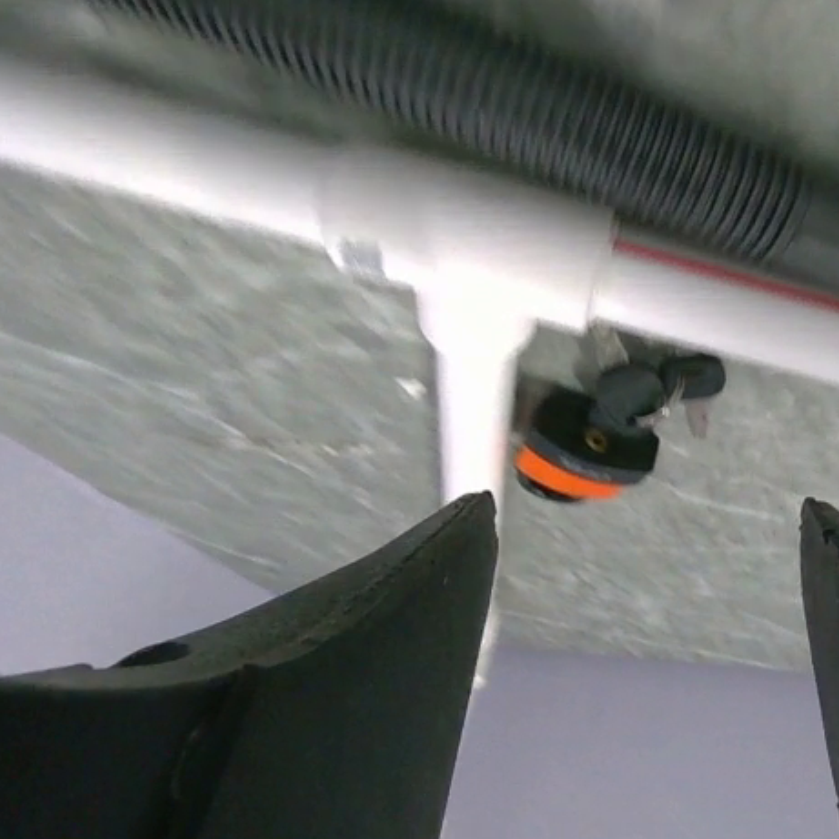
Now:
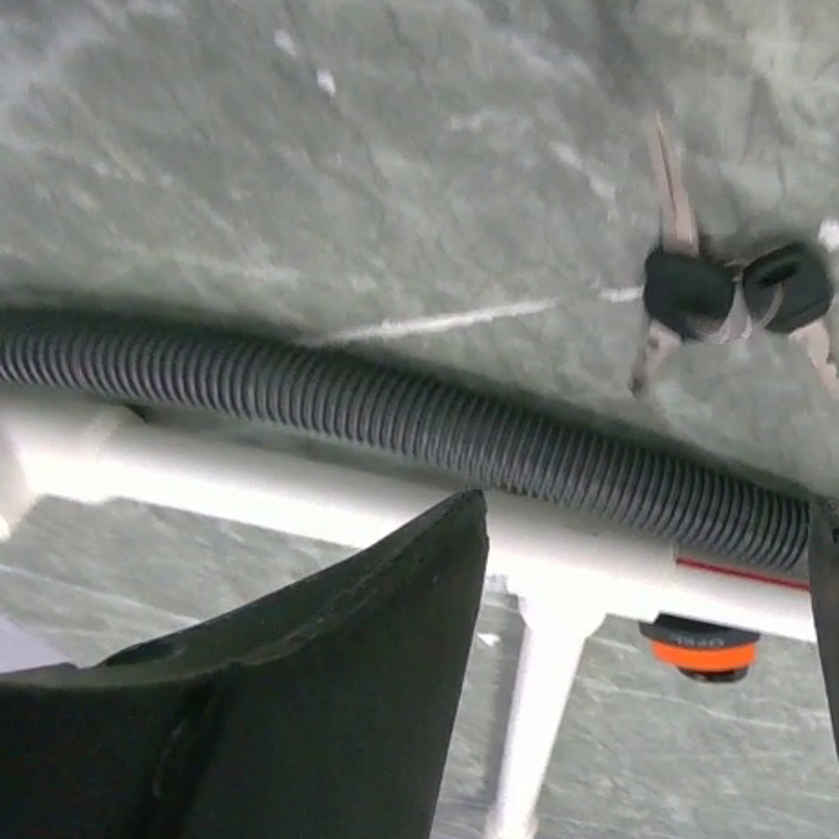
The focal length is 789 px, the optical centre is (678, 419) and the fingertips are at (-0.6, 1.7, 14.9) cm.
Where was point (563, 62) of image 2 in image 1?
out of view
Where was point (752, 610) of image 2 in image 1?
[717, 325]
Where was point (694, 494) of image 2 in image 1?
[641, 140]
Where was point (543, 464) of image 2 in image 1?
[420, 76]
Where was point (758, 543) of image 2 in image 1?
[725, 214]
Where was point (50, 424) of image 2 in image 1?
out of view
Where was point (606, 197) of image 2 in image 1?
out of view
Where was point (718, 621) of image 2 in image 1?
[670, 337]
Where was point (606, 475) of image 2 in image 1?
[513, 100]
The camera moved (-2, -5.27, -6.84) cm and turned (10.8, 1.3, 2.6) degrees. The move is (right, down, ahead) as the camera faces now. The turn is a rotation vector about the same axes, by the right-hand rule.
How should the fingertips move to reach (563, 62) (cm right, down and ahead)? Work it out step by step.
Same point in image 1: out of view, so can't triangulate
Depth by eye ~ 16.8 cm
Right of the camera = (x - centre x) * depth / focal length = (563 - 678) * 16.8 / 789 = -2.4 cm
Down from the camera = (y - centre y) * depth / focal length = (62 - 419) * 16.8 / 789 = -7.6 cm
From the fingertips = (right, down, depth) - fingertips = (-2.4, -7.6, 16.8) - (-0.6, 1.7, 14.9) = (-1.8, -9.3, 1.9) cm
Between the fingers? no
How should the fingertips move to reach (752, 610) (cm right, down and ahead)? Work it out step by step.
Same point in image 1: (717, 325)
Lens distortion: small
With the camera's turn undone = (717, 325) rotated by (-10.8, -1.3, -2.6) degrees = (698, 473)
Disparity in y = 473 - 610 = -137 px
Pixels from centre = 473 - 419 = 54 px
Depth = (focal length * move down - pixels from centre * move ahead) / disparity = (789 * (-5.27) - 54 * (-6.84)) / (-137) = (-4158.03 - (-369.36)) / (-137) = -3788.67 / (-137) = 27.7 cm
Right of the camera = (x - centre x) * depth / focal length = (752 - 678) * 27.7 / 789 = 2.6 cm
Down from the camera = (y - centre y) * depth / focal length = (610 - 419) * 27.7 / 789 = 6.7 cm
From the fingertips = (right, down, depth) - fingertips = (2.6, 6.7, 27.7) - (-0.6, 1.7, 14.9) = (3.2, 5.0, 12.8) cm
Between the fingers? no
